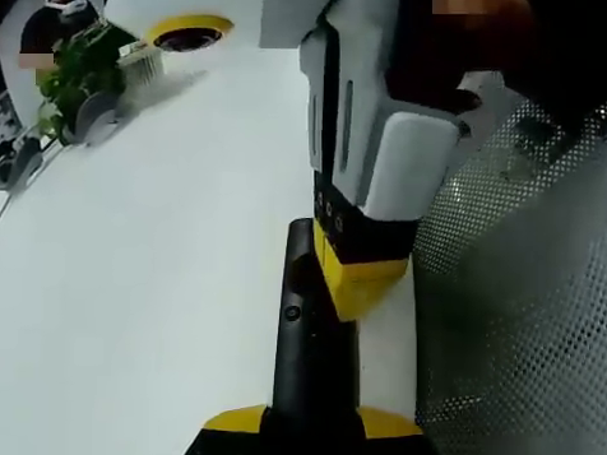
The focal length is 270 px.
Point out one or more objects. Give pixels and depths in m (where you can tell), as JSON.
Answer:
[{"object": "white table", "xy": [123, 303], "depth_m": 0.151}, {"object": "yellow ring", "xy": [189, 33]}, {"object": "potted plant", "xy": [84, 68]}, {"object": "long black remote control", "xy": [304, 354], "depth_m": 0.116}]

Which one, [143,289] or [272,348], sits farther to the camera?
[143,289]

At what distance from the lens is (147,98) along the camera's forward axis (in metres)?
0.424

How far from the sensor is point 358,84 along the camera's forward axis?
5.4cm

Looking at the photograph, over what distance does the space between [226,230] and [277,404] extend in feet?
0.404

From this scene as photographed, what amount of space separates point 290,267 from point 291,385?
6.5cm

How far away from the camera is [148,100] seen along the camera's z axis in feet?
1.406

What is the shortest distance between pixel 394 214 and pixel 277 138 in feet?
0.754

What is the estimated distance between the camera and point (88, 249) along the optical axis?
0.618 ft

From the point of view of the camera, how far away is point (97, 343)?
13.1 centimetres

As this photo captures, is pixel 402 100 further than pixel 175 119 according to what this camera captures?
No

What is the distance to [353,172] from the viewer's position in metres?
0.064

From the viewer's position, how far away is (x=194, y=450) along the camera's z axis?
0.055 m

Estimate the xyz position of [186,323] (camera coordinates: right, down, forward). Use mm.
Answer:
(-70, 54, 142)

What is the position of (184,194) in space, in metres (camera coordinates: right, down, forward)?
(-0.104, -0.032, 0.220)

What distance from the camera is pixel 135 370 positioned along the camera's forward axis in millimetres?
121

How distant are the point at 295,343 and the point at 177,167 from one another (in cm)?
21.6

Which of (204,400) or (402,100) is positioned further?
(204,400)
